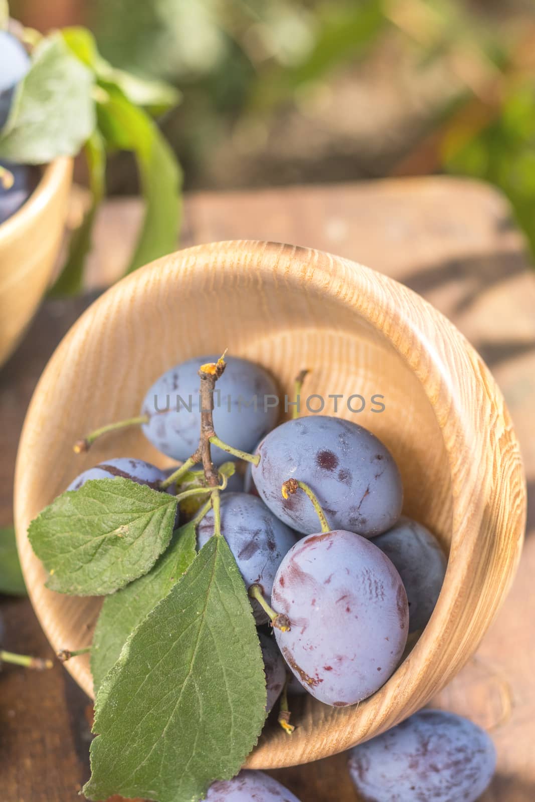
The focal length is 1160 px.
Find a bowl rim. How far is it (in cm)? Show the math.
Pixel: (456, 425)
Endpoints: (247, 240), (468, 657)
Size in pixels = √((468 − 247)² + (657 − 240)²) = 472 px
Physical size ≈ 11.3 cm
Distance from the camera = focal length × physical size ÷ size in pixels = 1160 × 11.3 ÷ 472 = 27.8 cm
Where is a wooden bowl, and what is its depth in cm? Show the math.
Pixel: (344, 362)
Endpoints: (87, 314), (517, 562)
Size in pixels = √((517 − 87)² + (562 − 314)²) = 496 px
Physical size ≈ 13.2 cm
Distance from the camera = focal length × physical size ÷ size in pixels = 1160 × 13.2 ÷ 496 = 30.9 cm
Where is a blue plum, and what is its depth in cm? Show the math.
Pixel: (341, 615)
Endpoints: (330, 532), (352, 704)
Size in pixels = √((352 − 330)² + (704 − 532)²) = 173 px
Physical size ≈ 4.1 cm
Distance from the camera = focal length × physical size ÷ size in pixels = 1160 × 4.1 ÷ 173 = 27.5 cm
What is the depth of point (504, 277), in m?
0.460
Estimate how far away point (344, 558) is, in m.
0.272
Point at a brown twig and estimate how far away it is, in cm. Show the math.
Pixel: (207, 419)
Endpoints: (207, 483), (210, 362)
Size in pixels = √((210 − 207)² + (483 − 362)²) = 121 px
Physical size ≈ 3.1 cm
Distance from the camera = focal length × physical size ÷ size in pixels = 1160 × 3.1 ÷ 121 = 29.7 cm
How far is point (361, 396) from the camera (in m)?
0.332
